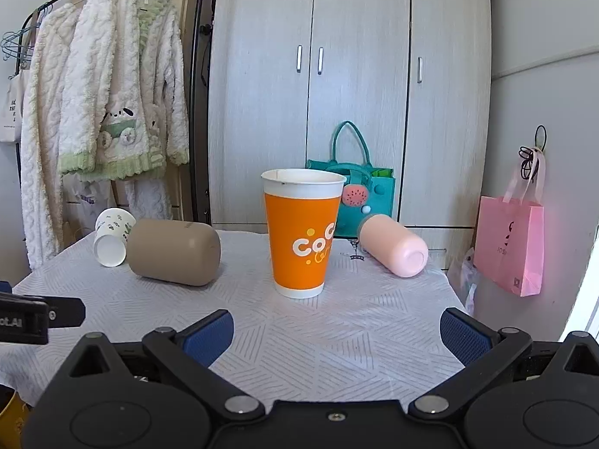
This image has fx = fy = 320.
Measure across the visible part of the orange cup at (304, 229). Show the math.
Actual size ~ 15.1 cm
Edge pixels: (304, 169), (304, 298)
Size in pixels = 298 - 169 = 129 px
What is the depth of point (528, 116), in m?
0.88
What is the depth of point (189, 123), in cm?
100.1
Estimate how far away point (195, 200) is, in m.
0.89
